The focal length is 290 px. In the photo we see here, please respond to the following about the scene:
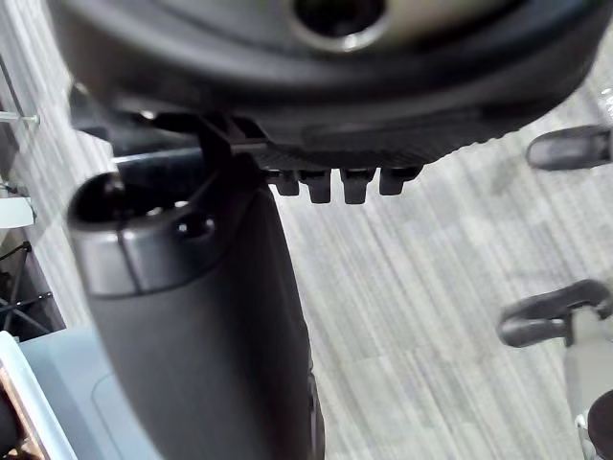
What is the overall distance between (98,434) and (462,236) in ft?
2.654

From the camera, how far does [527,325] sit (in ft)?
1.881

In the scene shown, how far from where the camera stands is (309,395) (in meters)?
0.084

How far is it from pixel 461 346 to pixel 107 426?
754 mm

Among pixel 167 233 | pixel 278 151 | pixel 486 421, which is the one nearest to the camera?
pixel 167 233

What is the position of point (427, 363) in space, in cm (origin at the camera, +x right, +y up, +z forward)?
(28.2, -31.5, 71.1)

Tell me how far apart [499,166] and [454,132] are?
1.989ft

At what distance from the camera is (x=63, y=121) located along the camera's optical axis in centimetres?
114.2

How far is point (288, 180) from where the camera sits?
0.390 ft

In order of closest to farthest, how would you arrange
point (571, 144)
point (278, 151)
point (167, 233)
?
point (167, 233), point (278, 151), point (571, 144)

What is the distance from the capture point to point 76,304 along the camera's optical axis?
1593 mm

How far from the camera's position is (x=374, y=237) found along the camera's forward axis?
2.245 ft

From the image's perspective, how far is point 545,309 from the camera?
0.560 m

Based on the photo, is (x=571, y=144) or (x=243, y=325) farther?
(x=571, y=144)

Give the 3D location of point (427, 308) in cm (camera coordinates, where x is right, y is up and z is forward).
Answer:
(26.8, -16.9, 67.4)

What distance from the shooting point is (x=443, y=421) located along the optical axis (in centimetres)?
73.2

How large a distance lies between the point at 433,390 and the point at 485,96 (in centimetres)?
83.8

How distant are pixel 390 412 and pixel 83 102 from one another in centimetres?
94.0

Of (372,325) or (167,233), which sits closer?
(167,233)

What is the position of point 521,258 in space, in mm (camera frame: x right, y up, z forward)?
(413, -45, 571)

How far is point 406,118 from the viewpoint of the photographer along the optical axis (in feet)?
0.161

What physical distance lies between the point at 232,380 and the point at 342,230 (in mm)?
668

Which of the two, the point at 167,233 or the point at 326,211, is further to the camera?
the point at 326,211
